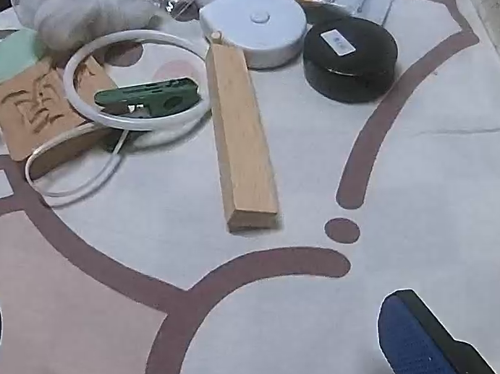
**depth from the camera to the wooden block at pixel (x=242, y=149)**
18.1 centimetres.

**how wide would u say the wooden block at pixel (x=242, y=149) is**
I'd say 2.1 centimetres.

